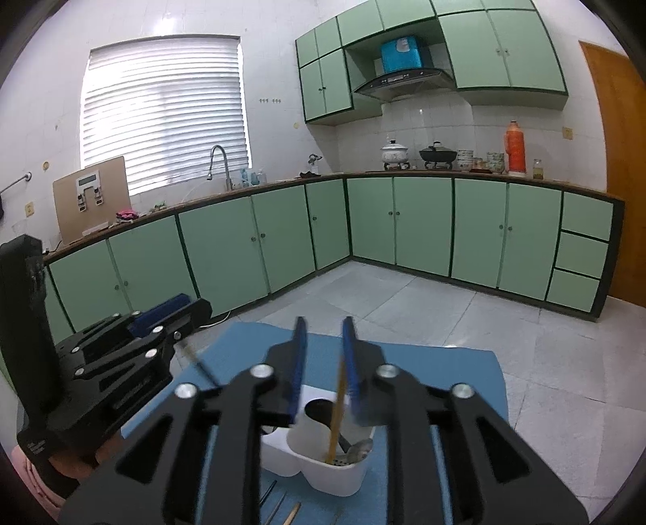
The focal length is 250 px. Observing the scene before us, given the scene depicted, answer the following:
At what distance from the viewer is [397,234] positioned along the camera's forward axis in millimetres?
1825

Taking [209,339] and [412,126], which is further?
[412,126]

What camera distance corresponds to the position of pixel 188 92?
1402 mm

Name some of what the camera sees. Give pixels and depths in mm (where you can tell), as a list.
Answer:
- metal spoon (359, 448): 160 mm
- thin yellowish wooden stick (337, 416)

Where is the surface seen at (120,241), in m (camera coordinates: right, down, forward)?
(-1.079, -0.126, 0.977)

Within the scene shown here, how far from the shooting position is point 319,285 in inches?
73.49

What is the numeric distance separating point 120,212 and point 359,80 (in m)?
2.108

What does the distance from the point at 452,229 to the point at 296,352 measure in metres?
1.643

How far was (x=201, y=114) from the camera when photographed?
1.546 m

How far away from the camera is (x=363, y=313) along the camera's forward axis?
4.785 ft

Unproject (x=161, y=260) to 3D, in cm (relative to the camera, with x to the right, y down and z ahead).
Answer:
(-91.1, -2.7, 116.7)

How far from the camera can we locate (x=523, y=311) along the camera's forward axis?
45.15 inches

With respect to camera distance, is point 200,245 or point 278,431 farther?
point 200,245

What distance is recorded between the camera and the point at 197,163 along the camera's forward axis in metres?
1.644

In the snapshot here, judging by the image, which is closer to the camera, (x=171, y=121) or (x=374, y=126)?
(x=171, y=121)

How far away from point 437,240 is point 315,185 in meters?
0.978

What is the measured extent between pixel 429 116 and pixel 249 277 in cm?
194.7

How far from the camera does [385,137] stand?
211.1 cm
